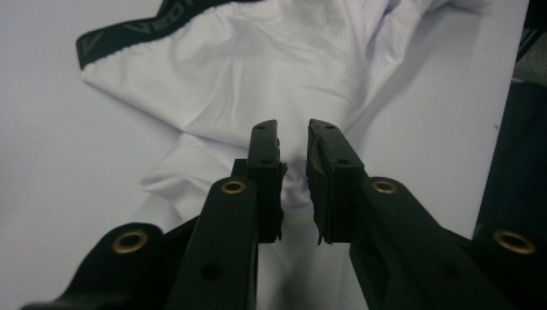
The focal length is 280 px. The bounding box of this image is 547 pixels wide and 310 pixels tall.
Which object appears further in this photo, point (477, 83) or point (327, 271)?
point (477, 83)

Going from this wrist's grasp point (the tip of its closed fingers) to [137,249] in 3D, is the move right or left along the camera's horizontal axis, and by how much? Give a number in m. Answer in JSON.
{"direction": "left", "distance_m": 0.033}

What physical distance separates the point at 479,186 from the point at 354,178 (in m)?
0.105

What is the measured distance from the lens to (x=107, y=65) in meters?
0.202

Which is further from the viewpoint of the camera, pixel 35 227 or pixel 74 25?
pixel 74 25

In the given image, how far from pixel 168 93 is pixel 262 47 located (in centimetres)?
7.1

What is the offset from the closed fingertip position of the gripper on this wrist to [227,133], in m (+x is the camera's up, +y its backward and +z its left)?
(0.008, -0.055, 0.031)

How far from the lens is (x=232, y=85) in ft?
0.598

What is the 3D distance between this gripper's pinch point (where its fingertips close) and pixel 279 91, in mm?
74

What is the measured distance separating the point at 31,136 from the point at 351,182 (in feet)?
0.695

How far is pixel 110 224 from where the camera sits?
0.147 metres

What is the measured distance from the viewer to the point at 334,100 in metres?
0.167

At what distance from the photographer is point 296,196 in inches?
5.36

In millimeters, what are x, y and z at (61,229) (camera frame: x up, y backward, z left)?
(-39, -147, 112)

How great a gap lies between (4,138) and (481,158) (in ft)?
0.972

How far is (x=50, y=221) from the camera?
0.150 m

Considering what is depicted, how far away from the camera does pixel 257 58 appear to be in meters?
0.190

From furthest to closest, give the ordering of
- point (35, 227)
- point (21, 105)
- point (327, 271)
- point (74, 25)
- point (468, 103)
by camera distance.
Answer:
point (74, 25), point (21, 105), point (468, 103), point (35, 227), point (327, 271)

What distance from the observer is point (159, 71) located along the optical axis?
19.3 cm

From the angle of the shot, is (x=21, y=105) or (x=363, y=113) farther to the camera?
(x=21, y=105)

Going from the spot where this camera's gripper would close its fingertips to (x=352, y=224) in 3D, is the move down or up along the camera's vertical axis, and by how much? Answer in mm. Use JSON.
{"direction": "down", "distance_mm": 26}

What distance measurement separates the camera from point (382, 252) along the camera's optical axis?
0.205ft

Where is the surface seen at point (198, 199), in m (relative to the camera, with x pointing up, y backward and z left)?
(-0.022, -0.141, 0.038)

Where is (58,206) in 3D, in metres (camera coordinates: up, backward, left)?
(-0.028, -0.155, 0.120)

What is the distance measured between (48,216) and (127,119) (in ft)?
0.237

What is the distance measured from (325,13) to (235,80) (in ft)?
0.254

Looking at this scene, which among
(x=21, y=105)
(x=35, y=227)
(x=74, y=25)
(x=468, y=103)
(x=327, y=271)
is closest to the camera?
(x=327, y=271)
